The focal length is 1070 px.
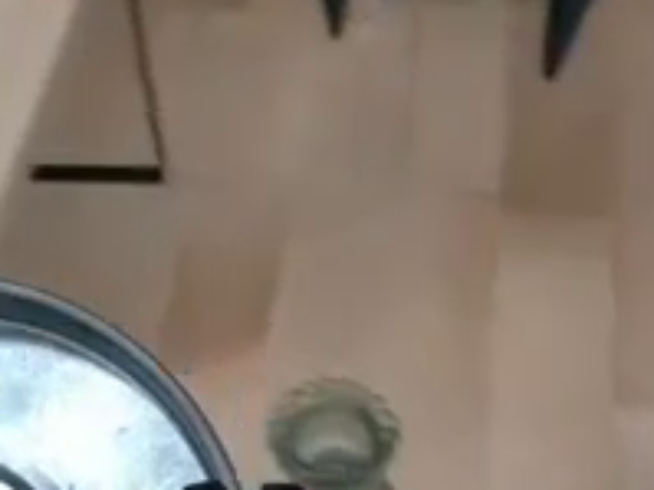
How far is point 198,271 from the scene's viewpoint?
49.4 cm

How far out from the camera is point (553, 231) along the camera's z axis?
50.3 cm

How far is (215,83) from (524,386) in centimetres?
24.6

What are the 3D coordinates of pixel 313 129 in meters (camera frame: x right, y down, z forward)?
(-0.010, -0.058, 0.558)

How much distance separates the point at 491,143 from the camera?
54.7 centimetres

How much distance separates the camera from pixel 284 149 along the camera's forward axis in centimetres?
54.9

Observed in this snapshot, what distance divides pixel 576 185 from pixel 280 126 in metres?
0.15

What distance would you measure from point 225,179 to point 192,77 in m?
0.09

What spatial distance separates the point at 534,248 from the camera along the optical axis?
0.50m

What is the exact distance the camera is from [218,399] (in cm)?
44.3

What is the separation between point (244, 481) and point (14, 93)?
0.17 metres

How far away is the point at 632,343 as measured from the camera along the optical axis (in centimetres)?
45.9

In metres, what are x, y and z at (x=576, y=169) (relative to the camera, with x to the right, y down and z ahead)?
(0.113, -0.034, 0.531)

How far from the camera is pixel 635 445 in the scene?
0.42 metres

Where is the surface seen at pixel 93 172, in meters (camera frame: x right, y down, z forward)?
(-0.121, -0.037, 0.543)

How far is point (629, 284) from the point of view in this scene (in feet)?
1.58
